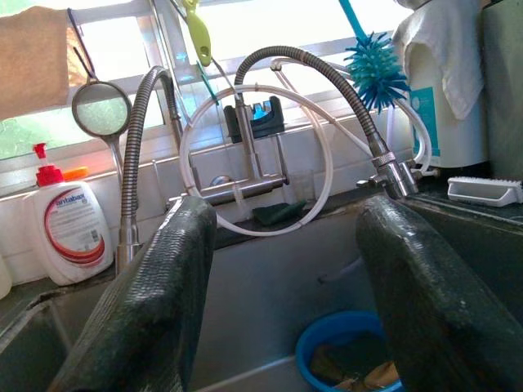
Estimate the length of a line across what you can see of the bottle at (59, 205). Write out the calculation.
Actual size: about 18.7 cm
Edges: (39, 144), (84, 279)
Apparent size = sqrt((84 - 39)^2 + (279 - 144)^2) = 142 px
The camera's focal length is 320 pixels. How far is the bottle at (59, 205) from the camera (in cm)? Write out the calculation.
Depth = focal length * actual size / apparent size = 320 * 18.7 / 142 = 42.1 cm
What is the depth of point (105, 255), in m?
0.445
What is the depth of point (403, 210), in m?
0.088
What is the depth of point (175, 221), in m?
0.078
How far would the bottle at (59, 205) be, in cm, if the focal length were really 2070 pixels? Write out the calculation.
Depth = focal length * actual size / apparent size = 2070 * 18.7 / 142 = 272.6 cm
